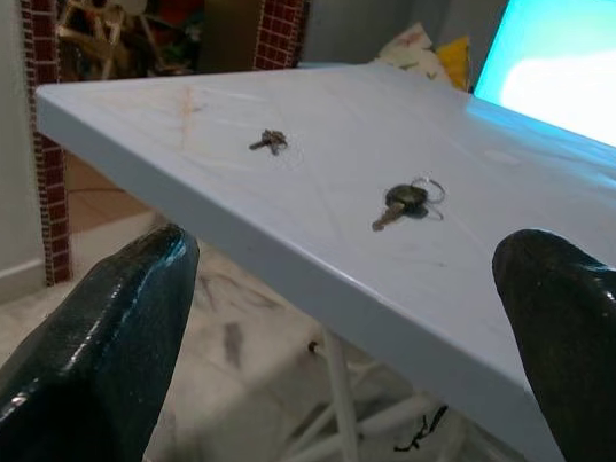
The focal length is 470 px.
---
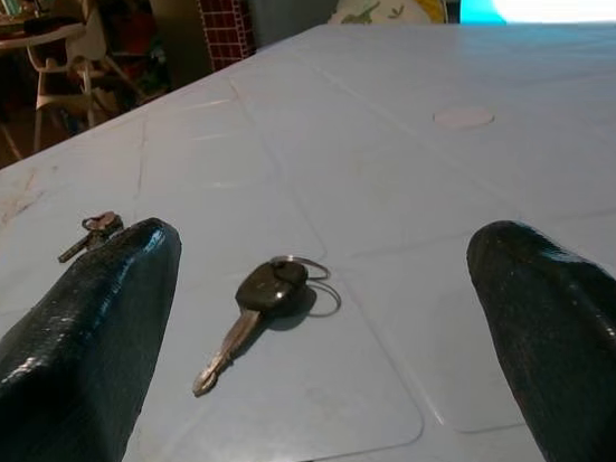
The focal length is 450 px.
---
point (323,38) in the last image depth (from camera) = 747 millimetres.
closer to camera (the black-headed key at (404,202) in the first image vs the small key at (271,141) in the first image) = The black-headed key.
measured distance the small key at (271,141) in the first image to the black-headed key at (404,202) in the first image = 146 millimetres.
